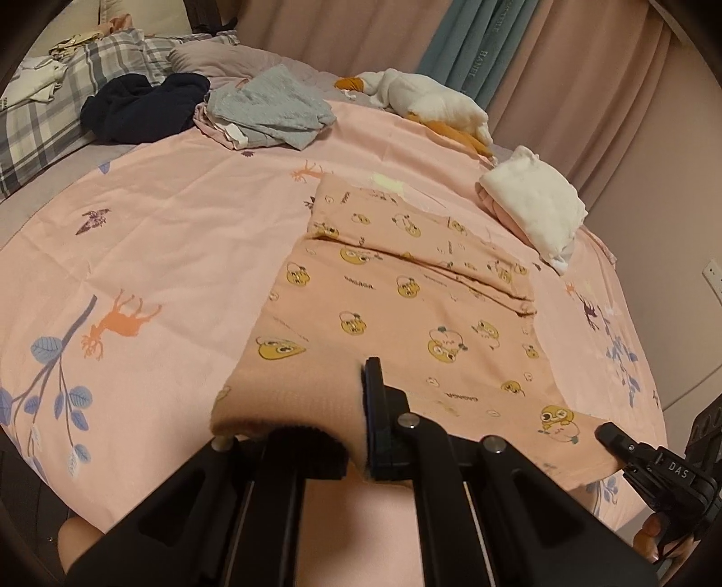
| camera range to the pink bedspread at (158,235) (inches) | 9.3 |
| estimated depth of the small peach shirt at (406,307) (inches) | 11.1 |
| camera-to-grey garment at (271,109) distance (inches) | 17.7 |
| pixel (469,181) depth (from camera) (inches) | 22.7 |
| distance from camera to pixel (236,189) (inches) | 13.1 |
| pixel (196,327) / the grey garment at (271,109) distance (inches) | 19.3 |
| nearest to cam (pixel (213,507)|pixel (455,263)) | pixel (213,507) |
